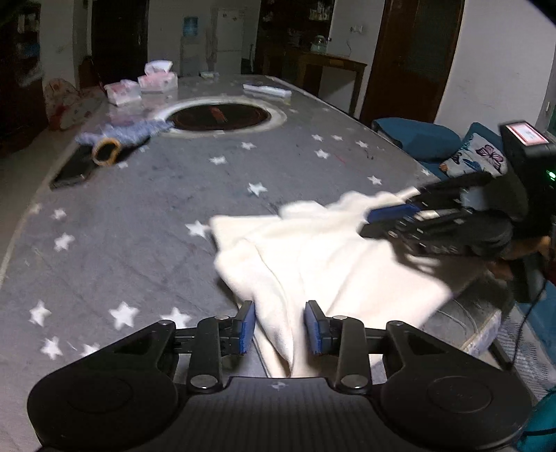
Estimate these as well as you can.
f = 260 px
Prompt: How far off is the cream fleecy garment seen at (313, 264) from whoever took this picture? Tell me briefly.
Response: Maybe 0.200 m.

Prompt: How far off is the surface at (440, 407) from whoever took this picture? Tell me briefly.
Response: Maybe 0.044 m.

Prompt: How far off is the surface at (439, 151) from whoever took this picture? Tell me briefly.
Response: Maybe 1.273 m.

Prompt: How far off is the surface at (117, 304) from whoever took this picture? Tell me briefly.
Response: Maybe 0.177 m.

Prompt: How far off is the surface at (458, 196) from whoever took this picture? Tell me briefly.
Response: Maybe 0.205 m.

Prompt: How far off is the surface at (460, 377) from whoever took this picture? Tell me briefly.
Response: Maybe 0.052 m.

Prompt: How much farther from the viewer is the surface at (335, 33) than the surface at (425, 346)? Tell me briefly.
Response: The surface at (335, 33) is farther by 2.154 m.

Prompt: Let me check the distance from the cream fleecy garment seen at (313, 264) to the surface at (425, 346). Tell me briefly.
Response: Somewhere around 0.129 m.

